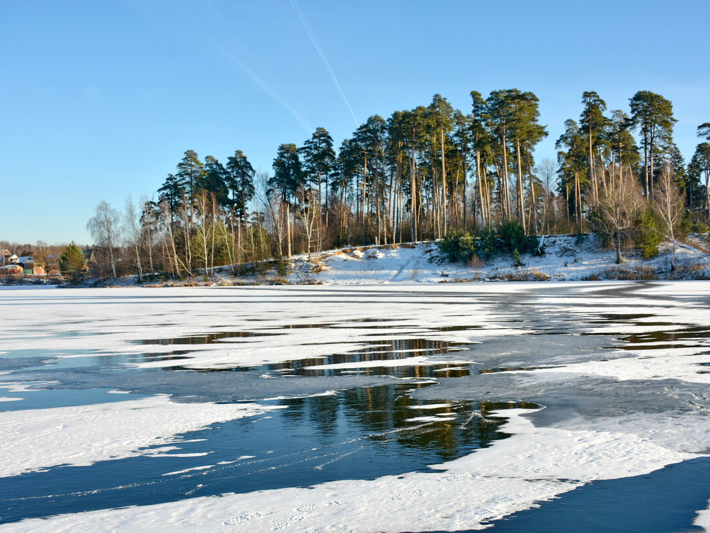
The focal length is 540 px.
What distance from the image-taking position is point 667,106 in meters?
51.6

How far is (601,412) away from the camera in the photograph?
20.5 feet

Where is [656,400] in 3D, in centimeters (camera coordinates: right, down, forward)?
(376, 167, 668)

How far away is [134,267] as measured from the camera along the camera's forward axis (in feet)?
205

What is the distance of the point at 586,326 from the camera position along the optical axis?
562 inches

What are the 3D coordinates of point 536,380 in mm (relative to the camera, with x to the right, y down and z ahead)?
(2724, 1702, 8048)

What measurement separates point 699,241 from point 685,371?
4617 centimetres

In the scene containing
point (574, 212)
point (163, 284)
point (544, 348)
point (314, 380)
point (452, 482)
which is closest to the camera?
point (452, 482)

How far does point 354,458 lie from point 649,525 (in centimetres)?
236

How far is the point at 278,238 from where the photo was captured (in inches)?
2387

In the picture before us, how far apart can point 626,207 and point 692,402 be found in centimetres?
4063

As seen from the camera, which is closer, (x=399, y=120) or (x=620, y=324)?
(x=620, y=324)

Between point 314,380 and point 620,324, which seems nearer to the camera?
point 314,380

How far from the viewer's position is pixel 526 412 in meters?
6.36

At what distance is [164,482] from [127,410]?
8.77 ft

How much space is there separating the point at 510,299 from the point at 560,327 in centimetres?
1083

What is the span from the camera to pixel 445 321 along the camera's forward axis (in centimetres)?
1614

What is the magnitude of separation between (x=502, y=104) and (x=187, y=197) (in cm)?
3763

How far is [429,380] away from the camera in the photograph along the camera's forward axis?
8107 millimetres

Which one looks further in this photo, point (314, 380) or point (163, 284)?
point (163, 284)

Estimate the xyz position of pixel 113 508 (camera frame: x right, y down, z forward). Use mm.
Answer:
(-1729, 1732, 3900)

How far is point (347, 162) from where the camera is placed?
211 ft

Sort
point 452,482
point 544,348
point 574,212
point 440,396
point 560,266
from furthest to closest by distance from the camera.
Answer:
point 574,212 → point 560,266 → point 544,348 → point 440,396 → point 452,482
